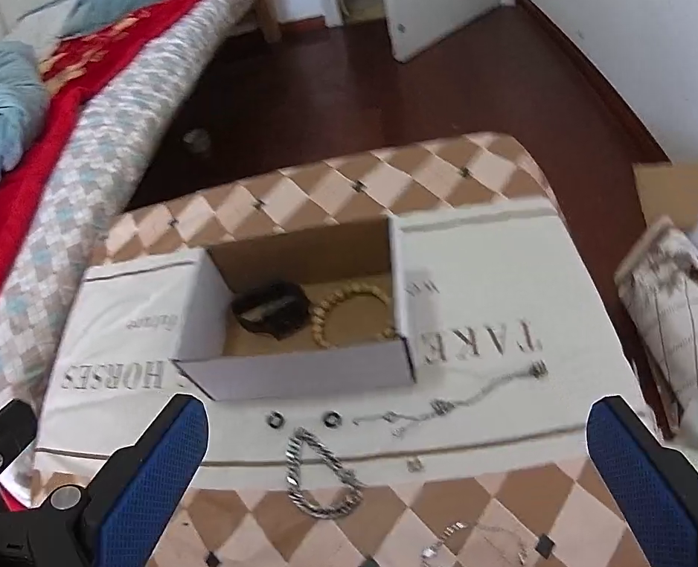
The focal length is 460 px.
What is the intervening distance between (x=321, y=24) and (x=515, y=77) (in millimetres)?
1101

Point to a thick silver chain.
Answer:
(321, 476)

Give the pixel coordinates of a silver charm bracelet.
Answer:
(478, 562)

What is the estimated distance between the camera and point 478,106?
1.350 metres

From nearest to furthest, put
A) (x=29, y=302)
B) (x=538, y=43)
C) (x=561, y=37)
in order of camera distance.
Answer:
(x=29, y=302) < (x=561, y=37) < (x=538, y=43)

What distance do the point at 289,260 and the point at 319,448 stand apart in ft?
0.558

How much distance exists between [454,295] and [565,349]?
0.111 metres

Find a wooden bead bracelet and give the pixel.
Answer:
(351, 312)

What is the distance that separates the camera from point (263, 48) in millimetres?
2036

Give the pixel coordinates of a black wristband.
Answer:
(270,309)

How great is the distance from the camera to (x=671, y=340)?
1.852ft

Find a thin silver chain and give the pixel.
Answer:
(442, 407)

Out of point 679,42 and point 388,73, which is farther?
point 388,73

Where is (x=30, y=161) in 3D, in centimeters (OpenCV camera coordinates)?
(-61.0, -22.1, 69.5)

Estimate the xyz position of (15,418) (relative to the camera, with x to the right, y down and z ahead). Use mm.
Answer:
(-142, 57, 150)

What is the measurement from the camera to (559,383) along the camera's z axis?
0.327 meters

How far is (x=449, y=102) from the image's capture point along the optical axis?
1396 millimetres

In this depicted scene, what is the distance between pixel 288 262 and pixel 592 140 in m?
1.131

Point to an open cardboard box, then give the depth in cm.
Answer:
(303, 369), 33.3 cm

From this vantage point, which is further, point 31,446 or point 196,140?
point 196,140

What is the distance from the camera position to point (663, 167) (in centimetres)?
69.4

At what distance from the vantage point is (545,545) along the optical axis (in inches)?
10.07

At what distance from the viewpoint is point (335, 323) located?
40.8 cm
